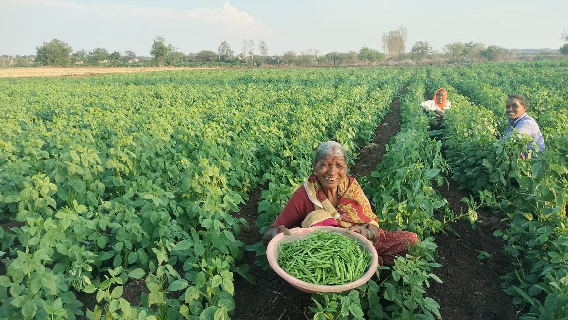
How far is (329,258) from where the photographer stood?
236 cm

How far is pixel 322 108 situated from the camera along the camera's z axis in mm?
8656

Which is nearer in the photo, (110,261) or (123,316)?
(123,316)

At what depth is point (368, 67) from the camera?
47.1m

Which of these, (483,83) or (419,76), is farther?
(419,76)

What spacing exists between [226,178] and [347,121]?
12.7ft

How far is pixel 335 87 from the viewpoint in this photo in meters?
19.8

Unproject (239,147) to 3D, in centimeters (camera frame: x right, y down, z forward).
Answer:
(-70, -20, 515)

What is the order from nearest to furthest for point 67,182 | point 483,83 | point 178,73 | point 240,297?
point 240,297
point 67,182
point 483,83
point 178,73

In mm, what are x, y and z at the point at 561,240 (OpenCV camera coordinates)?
(2044, 591, 2398)

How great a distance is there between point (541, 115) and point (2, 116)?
1400 centimetres

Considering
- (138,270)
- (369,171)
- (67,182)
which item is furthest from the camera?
(369,171)

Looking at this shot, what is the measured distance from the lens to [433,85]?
756 inches

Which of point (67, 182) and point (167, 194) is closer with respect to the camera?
point (167, 194)

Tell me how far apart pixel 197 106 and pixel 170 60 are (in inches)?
2637

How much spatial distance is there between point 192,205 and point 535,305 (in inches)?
122

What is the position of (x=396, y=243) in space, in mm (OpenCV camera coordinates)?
(969, 715, 2801)

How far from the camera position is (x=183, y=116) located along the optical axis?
7.77m

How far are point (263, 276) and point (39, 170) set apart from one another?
3866 millimetres

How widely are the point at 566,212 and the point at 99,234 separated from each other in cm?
549

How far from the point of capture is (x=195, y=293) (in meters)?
2.04

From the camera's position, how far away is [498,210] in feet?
14.0

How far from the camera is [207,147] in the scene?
16.9 ft
